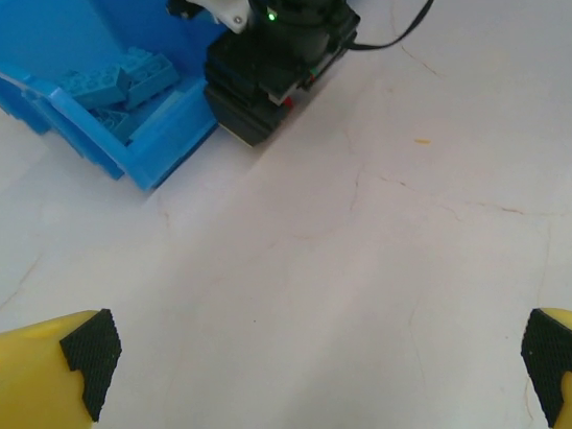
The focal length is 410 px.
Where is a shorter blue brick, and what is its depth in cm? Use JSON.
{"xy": [158, 74], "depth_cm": 41.5}
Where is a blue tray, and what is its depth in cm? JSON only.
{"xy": [95, 5], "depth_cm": 44.1}
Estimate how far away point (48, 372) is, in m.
0.07
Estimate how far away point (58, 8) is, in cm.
41.9
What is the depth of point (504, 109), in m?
0.33
